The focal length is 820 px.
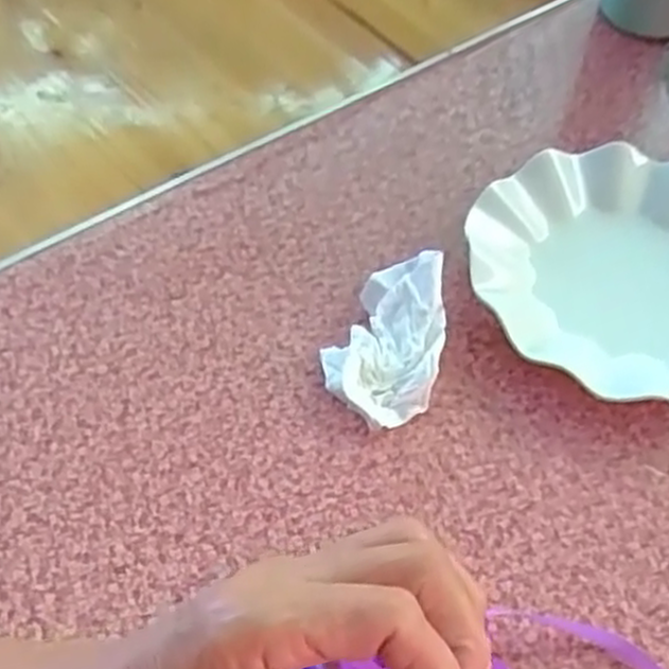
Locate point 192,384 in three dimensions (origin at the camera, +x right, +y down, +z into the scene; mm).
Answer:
(-75, 29, 438)

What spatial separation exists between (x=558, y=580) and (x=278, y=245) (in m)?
0.252

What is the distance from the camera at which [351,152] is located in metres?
0.551

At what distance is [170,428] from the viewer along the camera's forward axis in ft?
1.378

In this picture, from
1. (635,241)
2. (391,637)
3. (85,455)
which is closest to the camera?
(391,637)

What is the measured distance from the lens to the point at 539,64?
1.990 feet

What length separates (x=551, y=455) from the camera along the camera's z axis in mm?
417

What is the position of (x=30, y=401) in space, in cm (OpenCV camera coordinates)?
(-15.7, 3.8, 42.9)

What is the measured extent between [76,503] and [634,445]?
0.285m

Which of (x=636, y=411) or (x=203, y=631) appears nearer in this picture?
(x=203, y=631)

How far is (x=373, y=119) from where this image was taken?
1.866 feet

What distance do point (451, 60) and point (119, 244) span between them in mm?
268

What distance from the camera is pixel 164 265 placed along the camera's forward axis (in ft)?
1.602

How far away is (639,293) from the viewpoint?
1.570 feet

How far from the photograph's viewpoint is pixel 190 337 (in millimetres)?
460

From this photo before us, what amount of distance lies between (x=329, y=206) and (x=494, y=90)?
157 millimetres

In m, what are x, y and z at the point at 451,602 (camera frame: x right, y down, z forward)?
(0.034, 0.078, 0.225)

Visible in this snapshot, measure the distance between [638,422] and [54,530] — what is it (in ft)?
0.993

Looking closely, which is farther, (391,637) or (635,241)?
(635,241)

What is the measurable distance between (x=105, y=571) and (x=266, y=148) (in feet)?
0.950

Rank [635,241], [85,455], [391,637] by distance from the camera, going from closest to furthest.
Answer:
[391,637], [85,455], [635,241]

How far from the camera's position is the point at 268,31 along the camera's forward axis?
706mm
